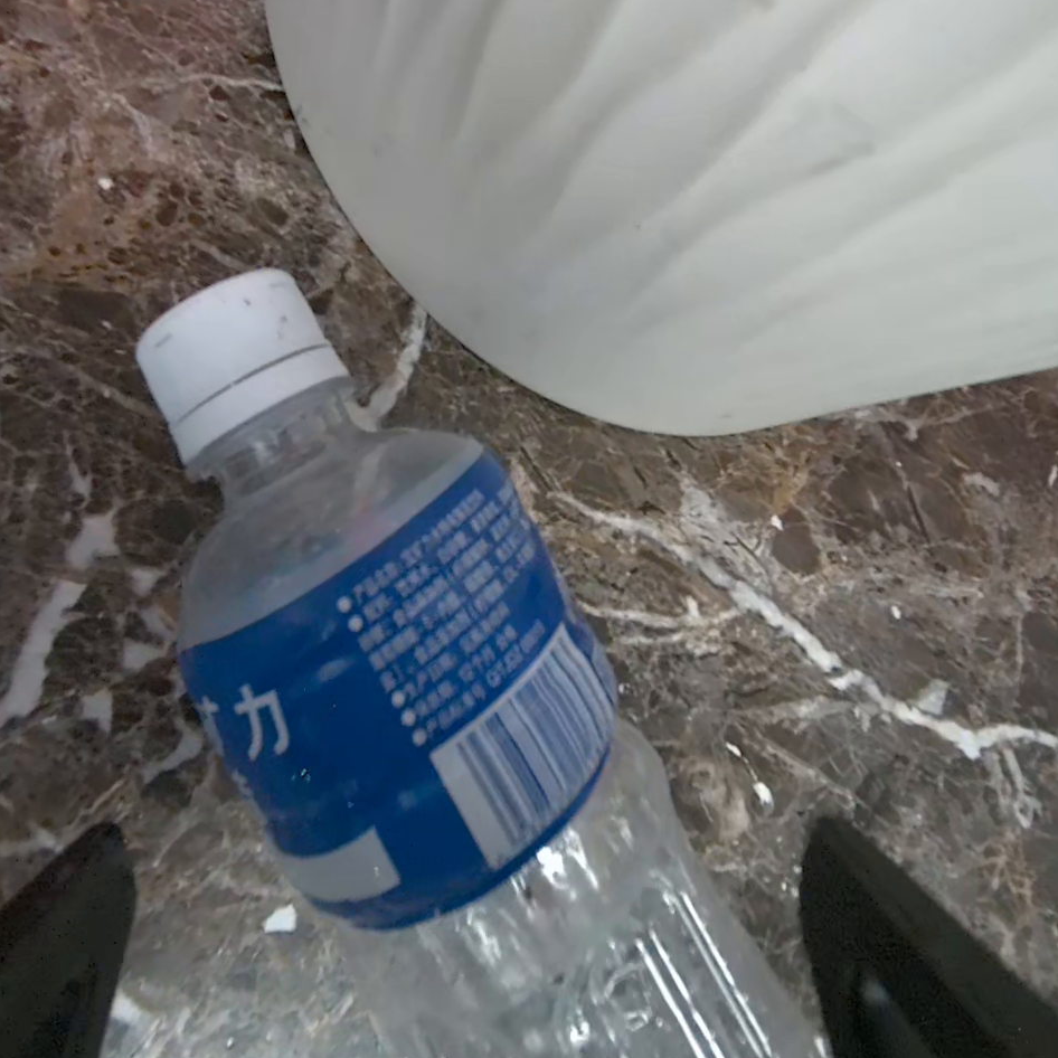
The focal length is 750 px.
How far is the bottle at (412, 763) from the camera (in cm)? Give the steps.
Actual size ≈ 5.5 cm
Edge pixels: (271, 842), (605, 656)
Size in the image = √((605 - 271)² + (842 - 656)²) = 382 px
Depth = focal length × actual size / size in the image = 750 × 5.5 / 382 = 10.8 cm
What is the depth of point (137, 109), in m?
0.167
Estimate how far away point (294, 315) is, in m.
0.124
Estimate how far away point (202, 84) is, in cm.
17.4
